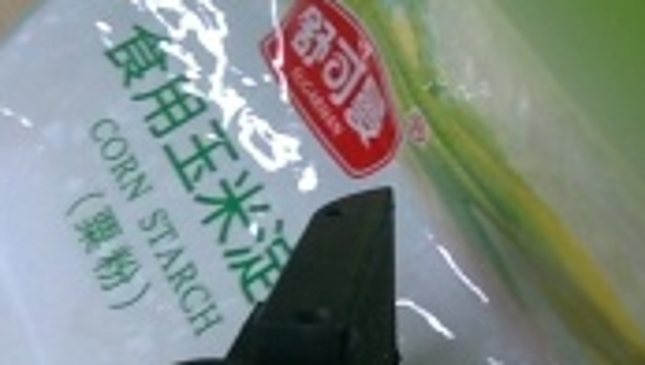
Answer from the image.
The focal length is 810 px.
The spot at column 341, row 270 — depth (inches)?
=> 3.2 in
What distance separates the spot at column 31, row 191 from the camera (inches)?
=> 6.2 in
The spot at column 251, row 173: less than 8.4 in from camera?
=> Yep
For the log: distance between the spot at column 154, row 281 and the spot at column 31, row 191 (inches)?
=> 1.4 in
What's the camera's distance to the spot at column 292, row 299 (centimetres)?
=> 7.6 cm
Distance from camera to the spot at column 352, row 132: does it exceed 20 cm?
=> Nope
